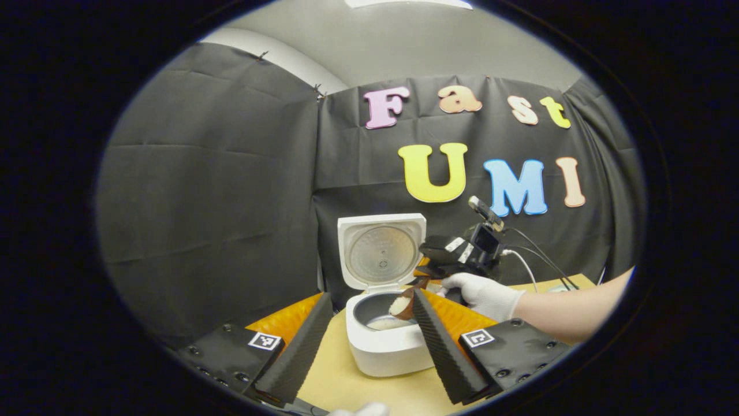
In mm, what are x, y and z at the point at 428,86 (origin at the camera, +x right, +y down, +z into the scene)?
(394, -939, 911)

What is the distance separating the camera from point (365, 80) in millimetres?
2262

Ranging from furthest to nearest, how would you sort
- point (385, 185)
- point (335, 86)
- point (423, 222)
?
point (335, 86) → point (385, 185) → point (423, 222)

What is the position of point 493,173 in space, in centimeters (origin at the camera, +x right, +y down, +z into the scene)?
(64.7, -22.2, 78.8)

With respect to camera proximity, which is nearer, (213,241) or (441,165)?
(213,241)

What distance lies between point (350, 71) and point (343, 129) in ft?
6.861

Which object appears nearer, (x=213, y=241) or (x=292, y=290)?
(x=213, y=241)

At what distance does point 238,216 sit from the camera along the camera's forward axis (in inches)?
25.88

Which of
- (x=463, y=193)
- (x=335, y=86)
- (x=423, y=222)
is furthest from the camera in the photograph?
(x=335, y=86)

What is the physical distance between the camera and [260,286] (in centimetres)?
70.5

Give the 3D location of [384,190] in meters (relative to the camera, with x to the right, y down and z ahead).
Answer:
(0.081, -0.124, 0.991)

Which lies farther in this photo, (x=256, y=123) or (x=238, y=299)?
(x=256, y=123)

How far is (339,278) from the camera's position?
1073 millimetres

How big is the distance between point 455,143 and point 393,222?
692 millimetres

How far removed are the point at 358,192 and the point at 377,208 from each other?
0.487ft

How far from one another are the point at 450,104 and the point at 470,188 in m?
0.598

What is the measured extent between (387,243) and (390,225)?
6.6 cm

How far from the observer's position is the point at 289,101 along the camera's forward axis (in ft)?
2.919

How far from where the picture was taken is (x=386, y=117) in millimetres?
1005

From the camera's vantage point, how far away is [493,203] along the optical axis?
787mm

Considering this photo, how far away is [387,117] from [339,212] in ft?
2.401

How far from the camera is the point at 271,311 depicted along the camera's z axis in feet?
2.352

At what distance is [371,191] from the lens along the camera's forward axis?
40.02 inches
